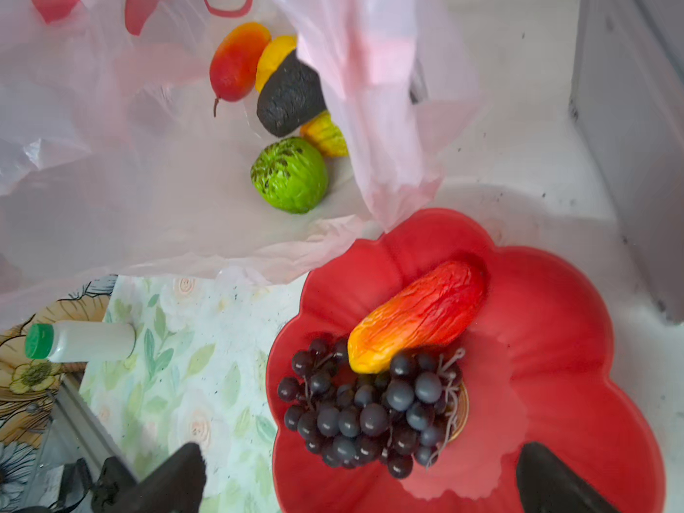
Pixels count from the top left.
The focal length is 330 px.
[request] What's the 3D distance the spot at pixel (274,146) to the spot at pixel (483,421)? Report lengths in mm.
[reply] 275 mm
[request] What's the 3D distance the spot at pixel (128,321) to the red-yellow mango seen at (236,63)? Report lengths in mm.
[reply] 374 mm
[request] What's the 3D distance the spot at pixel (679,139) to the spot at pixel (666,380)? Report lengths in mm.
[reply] 144 mm
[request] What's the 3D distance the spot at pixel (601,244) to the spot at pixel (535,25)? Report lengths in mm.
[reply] 177 mm
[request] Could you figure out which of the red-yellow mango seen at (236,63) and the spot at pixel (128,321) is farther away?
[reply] the spot at pixel (128,321)
